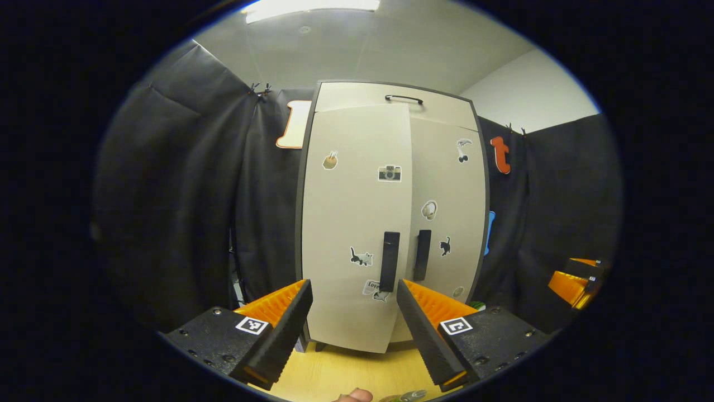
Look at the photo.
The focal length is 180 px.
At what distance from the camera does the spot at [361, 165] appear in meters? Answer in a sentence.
Its depth is about 0.390 meters.
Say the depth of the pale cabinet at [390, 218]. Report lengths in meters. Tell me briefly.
Looks like 0.378 meters.
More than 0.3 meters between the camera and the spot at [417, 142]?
Yes.
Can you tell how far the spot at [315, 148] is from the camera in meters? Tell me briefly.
0.407 meters or so.
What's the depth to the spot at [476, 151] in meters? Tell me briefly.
0.408 meters from the camera.
